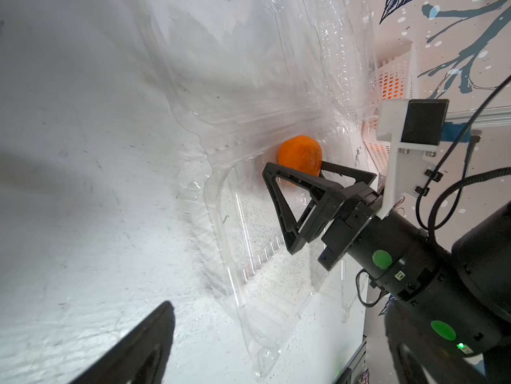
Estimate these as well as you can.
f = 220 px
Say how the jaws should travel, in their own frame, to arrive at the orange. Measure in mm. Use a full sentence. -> The arm brings its fingertips to the orange by translating the gripper 24 millimeters to the right, 9 millimeters up and 173 millimeters forward.
